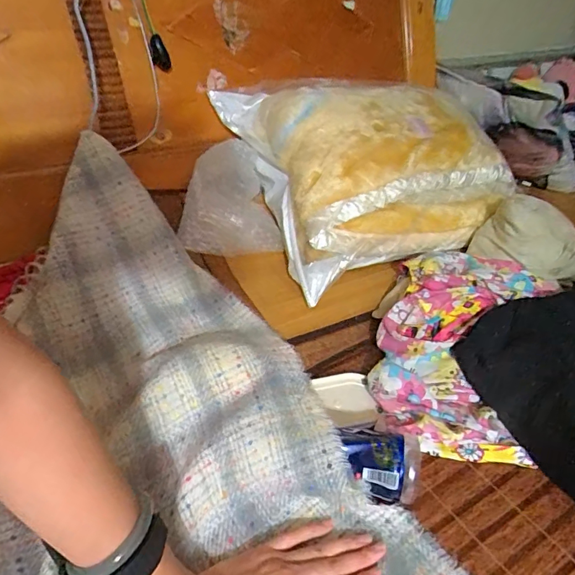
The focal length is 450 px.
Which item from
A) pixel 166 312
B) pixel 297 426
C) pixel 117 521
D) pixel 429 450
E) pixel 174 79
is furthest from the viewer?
pixel 174 79

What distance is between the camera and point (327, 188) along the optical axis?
68.0cm

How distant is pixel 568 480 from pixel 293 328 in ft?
1.207

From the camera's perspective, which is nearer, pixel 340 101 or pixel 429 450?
pixel 429 450

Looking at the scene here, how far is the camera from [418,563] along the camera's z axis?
416 millimetres

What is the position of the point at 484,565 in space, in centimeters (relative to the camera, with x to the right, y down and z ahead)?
(18.5, 26.0, 41.7)

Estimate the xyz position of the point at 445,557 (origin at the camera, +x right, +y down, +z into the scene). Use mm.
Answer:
(150, 255, 420)

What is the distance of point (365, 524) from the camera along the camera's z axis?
1.479 ft

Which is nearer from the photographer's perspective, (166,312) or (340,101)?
(166,312)

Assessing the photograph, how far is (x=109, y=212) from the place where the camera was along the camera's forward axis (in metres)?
0.659

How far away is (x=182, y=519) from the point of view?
1.401 feet

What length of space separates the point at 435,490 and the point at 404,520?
0.184ft

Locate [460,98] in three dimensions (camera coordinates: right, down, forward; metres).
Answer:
(0.345, -0.377, 0.887)

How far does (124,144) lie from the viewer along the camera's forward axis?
0.760m

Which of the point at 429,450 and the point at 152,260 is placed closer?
the point at 429,450

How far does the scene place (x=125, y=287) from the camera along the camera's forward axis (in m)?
0.645

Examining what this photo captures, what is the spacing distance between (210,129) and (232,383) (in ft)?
1.753

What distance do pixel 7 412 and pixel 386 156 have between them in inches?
23.67

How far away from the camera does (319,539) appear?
430 millimetres

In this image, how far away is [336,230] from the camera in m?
0.682

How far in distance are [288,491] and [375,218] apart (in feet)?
1.357

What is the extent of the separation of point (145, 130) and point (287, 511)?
634mm

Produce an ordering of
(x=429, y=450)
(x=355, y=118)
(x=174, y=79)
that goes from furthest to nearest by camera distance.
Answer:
(x=174, y=79)
(x=355, y=118)
(x=429, y=450)
